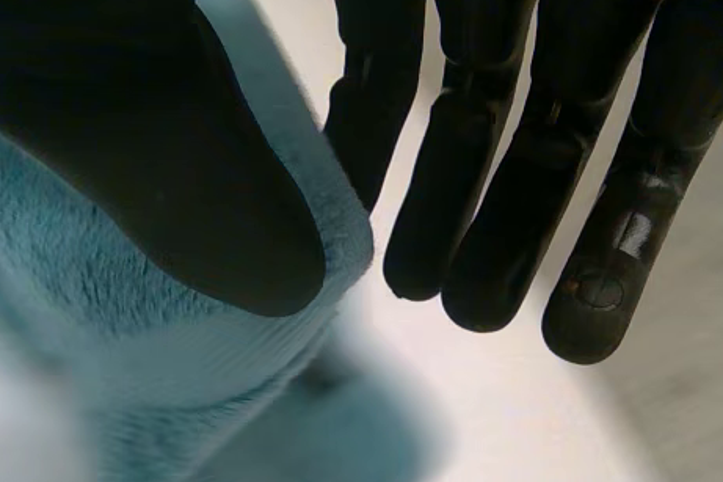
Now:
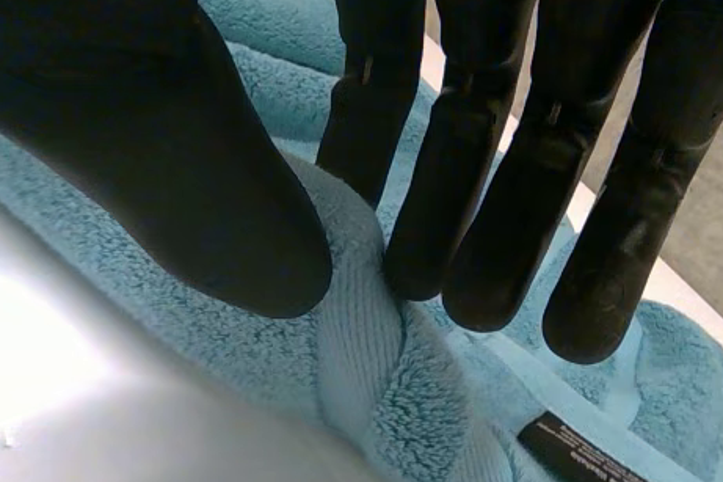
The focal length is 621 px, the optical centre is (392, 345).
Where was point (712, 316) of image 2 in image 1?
[603, 437]
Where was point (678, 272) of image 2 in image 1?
[582, 384]
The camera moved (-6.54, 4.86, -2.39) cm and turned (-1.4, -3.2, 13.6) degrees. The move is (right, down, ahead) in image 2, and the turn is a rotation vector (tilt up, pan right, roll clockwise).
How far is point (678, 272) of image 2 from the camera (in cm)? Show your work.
In image 1: (582, 384)
Lens distortion: small
Corrected for the turn = (582, 384) rotated by (1.4, 3.2, -13.6) degrees = (622, 319)
Disparity in x = 622 - 678 = -56 px
Pixels from centre = 622 - 392 = 230 px
Depth = (focal length · move right - pixels from centre · move ahead) / disparity = (621 · (-6.54) - 230 · (-2.39)) / (-56) = (-4061.34 - (-549.7)) / (-56) = -3511.64 / (-56) = 62.7 cm
